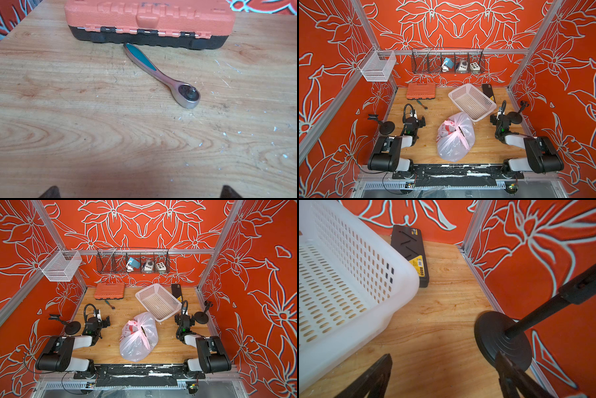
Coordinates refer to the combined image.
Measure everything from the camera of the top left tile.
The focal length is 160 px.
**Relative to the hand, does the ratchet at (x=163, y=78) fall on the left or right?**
Right

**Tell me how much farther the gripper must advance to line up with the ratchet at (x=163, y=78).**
15.2 cm

